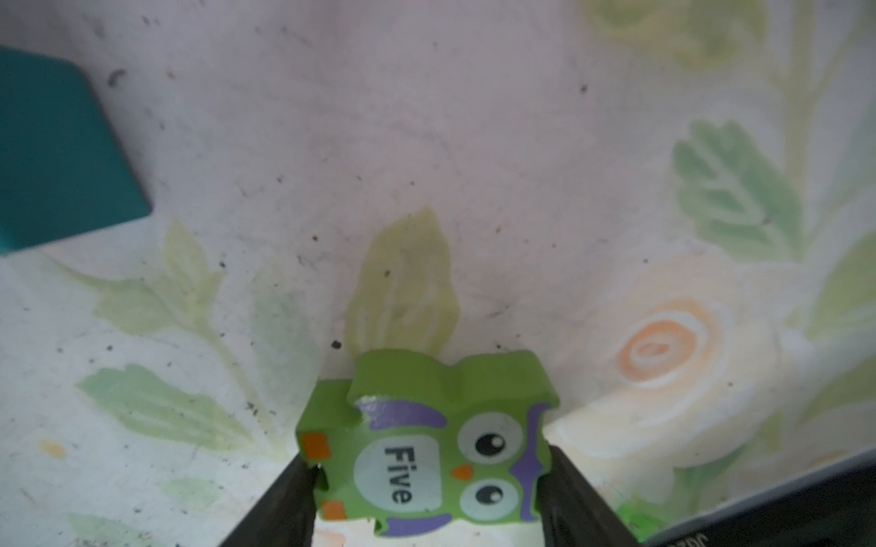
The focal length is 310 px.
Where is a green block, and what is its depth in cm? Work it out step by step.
Pixel: (77, 173)
Edges: (75, 66), (75, 234)
Span in the image = 234 - 66 = 168 px
Physical span: about 3.3 cm
Distance from the camera = focal length * physical span / span in the image = 310 * 3.3 / 168 = 6.1 cm
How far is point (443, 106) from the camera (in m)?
0.068
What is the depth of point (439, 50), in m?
0.065
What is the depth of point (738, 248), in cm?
8.3
